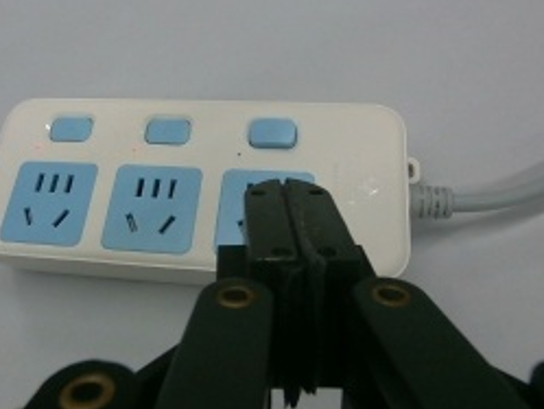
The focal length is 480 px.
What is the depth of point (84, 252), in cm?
17.3
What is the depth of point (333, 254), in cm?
8.4
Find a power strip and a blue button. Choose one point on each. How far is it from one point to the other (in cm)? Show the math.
Power strip: at (191, 187), depth ≈ 17.8 cm
Blue button: at (73, 127), depth ≈ 19.6 cm
Offset in the image plane ≈ 5.7 cm
Depth offset = 19.6 − 17.8 = 1.8 cm
Total distance = √(offset in the image plane² + depth offset²) = √(5.7² + 1.8²) = 6.0 cm
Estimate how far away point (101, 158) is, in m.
0.188
